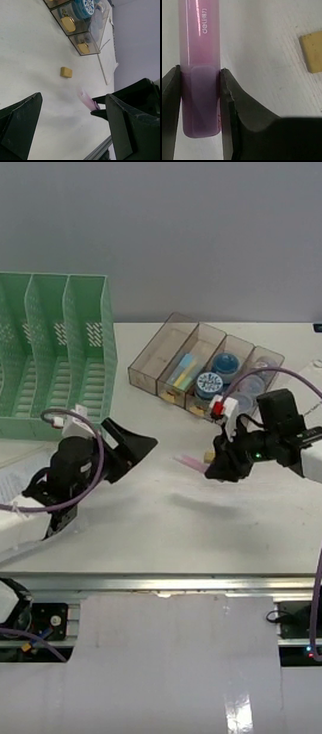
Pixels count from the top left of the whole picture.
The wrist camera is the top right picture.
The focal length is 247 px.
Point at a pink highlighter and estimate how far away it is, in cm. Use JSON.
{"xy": [197, 5], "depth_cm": 13.5}
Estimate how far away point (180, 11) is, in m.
0.138
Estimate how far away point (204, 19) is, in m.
0.135
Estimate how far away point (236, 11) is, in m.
0.227
